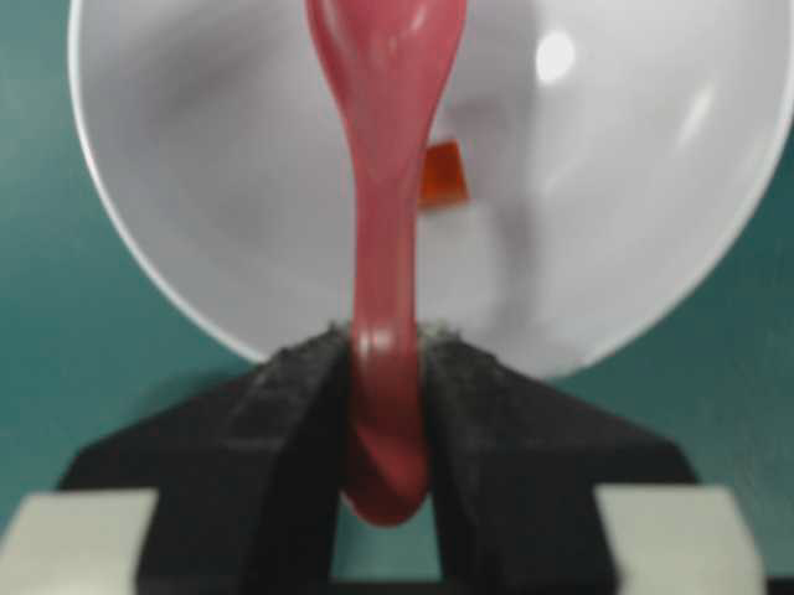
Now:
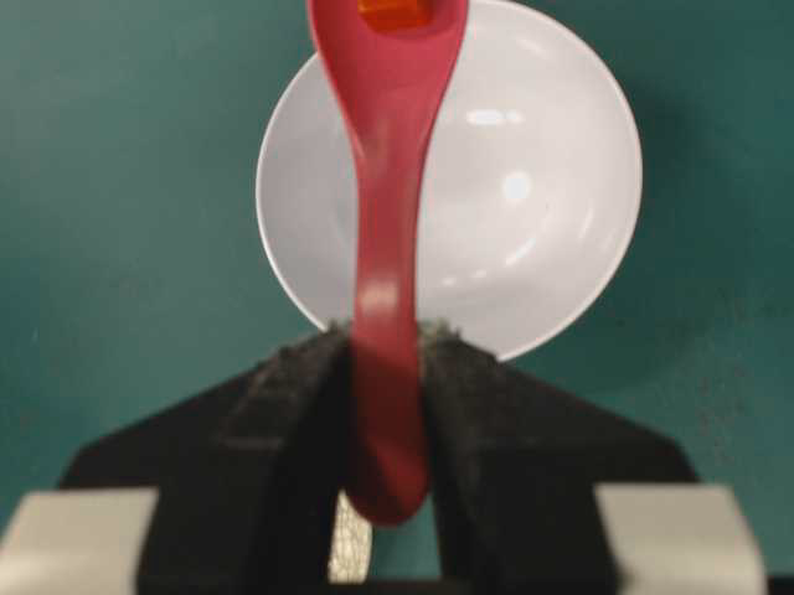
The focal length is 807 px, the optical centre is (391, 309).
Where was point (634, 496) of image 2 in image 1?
on the gripper
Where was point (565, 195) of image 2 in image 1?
[621, 57]
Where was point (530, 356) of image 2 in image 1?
hidden
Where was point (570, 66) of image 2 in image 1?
out of view
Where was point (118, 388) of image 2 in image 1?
out of view
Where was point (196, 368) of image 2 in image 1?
[38, 345]
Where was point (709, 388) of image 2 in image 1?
out of view
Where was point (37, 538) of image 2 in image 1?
on the gripper
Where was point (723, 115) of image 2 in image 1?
out of view
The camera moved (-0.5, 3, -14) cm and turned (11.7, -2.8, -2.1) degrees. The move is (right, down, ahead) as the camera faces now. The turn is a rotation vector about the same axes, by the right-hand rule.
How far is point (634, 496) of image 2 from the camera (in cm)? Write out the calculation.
Match in image 1: it moves with the camera, so can't triangulate
Depth ≈ 7.8 cm
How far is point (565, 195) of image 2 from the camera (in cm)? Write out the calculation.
Match in image 1: (621, 57)
Lens distortion: small
With the camera's turn undone = (621, 57) rotated by (-11.7, 2.8, 2.1) degrees = (660, 236)
Shift in x = 660 - 565 = 95 px
Pixels from centre = 660 - 391 = 269 px
Depth = (focal length * move right - pixels from centre * move ahead) / shift = (807 * (-0.5) - 269 * (-14)) / 95 = (-403.5 - (-3766)) / 95 = 3362.5 / 95 = 35.4 cm
